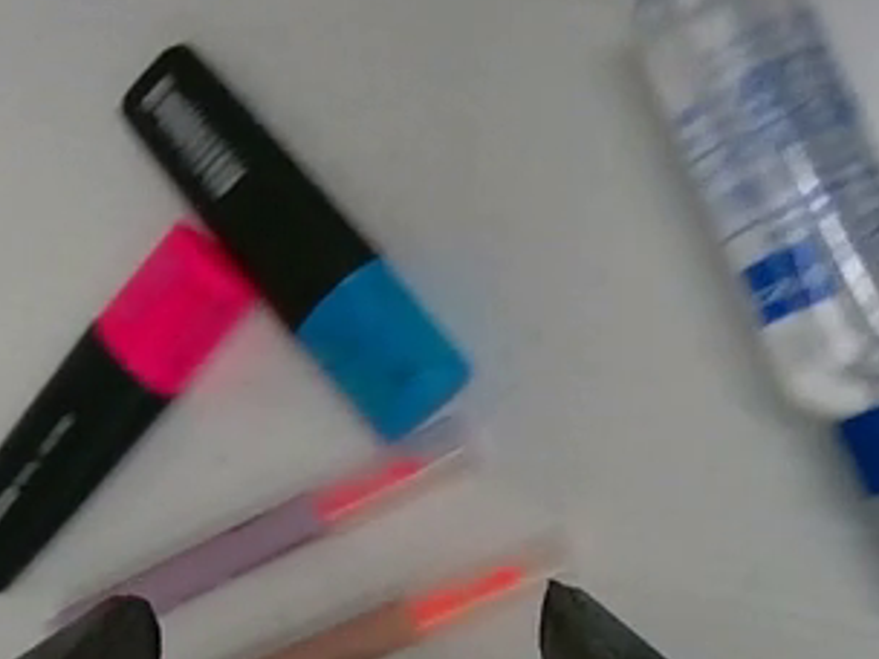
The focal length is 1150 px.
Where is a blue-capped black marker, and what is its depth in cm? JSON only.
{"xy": [333, 290], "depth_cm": 24.6}
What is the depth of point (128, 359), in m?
0.262
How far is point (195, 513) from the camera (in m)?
0.276
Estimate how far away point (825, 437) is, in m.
0.232
